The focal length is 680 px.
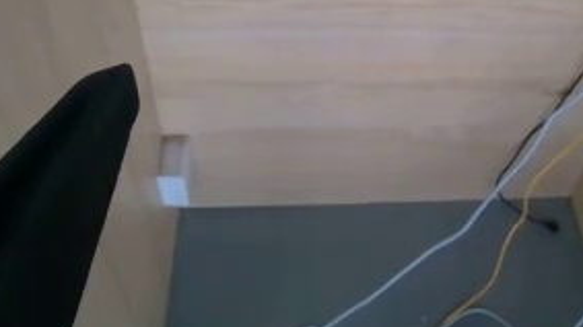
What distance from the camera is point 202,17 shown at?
0.939 m

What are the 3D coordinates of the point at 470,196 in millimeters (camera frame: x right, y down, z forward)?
(346, 65, 1306)

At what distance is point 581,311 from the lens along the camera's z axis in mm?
1176

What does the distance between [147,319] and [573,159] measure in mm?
774

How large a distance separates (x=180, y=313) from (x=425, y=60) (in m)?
0.586

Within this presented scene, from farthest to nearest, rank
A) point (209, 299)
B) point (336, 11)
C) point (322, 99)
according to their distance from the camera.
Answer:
point (209, 299) > point (322, 99) > point (336, 11)

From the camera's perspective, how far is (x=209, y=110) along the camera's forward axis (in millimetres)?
1089

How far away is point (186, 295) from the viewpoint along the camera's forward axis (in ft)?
3.958

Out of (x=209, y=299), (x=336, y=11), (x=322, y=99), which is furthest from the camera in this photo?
(x=209, y=299)

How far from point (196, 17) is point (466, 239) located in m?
0.647

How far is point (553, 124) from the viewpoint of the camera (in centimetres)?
112.6

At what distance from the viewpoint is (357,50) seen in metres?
0.996

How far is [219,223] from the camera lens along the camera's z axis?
4.213 ft

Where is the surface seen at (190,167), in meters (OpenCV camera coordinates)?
(-0.162, 0.007, 1.139)

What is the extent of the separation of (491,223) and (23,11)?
3.195 feet

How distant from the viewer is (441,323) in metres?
1.170

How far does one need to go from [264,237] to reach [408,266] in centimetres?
26.5

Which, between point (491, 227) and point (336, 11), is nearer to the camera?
point (336, 11)

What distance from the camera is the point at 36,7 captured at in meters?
0.541

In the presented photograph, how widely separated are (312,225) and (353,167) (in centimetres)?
14.1

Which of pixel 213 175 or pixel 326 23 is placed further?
pixel 213 175

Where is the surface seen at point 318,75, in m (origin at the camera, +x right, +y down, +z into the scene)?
(0.041, -0.133, 1.035)

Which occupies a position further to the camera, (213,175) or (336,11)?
(213,175)
